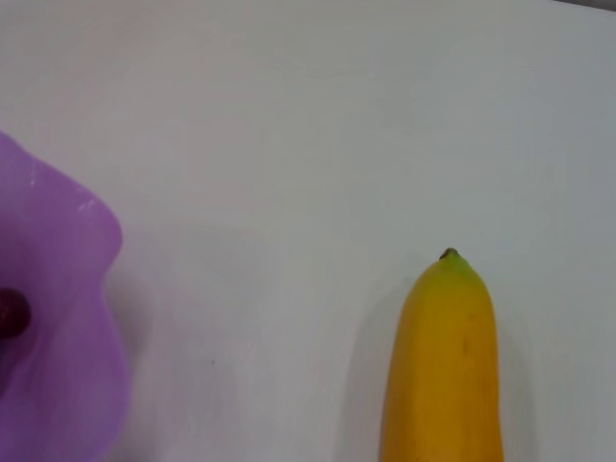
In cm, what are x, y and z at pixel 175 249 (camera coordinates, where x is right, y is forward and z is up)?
(-6.3, 28.3, -0.9)

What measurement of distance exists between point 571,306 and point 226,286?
0.16 m

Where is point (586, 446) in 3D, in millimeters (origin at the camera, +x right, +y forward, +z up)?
(111, 238, -86)

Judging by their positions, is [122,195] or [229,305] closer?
[229,305]

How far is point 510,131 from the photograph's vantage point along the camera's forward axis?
367mm

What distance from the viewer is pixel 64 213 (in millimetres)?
236

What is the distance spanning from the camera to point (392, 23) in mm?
439

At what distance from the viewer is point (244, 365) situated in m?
0.25

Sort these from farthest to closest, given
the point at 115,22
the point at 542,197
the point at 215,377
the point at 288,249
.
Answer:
the point at 115,22
the point at 542,197
the point at 288,249
the point at 215,377

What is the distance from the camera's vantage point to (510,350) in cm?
26.3

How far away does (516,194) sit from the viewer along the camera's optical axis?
330 millimetres

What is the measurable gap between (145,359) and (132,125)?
15.0 cm

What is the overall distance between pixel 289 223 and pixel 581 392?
0.15 metres

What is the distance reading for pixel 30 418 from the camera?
23.2 centimetres

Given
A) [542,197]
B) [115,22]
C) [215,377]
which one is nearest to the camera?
[215,377]

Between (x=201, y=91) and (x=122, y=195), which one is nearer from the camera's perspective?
(x=122, y=195)

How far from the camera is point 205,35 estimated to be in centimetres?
40.9

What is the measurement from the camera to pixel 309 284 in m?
0.28

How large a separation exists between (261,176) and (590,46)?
281 mm

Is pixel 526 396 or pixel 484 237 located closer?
pixel 526 396

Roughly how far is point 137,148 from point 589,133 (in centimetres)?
27.2

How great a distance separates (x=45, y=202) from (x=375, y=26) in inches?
11.24

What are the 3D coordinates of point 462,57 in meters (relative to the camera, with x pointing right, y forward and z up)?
(0.108, 0.417, 0.121)
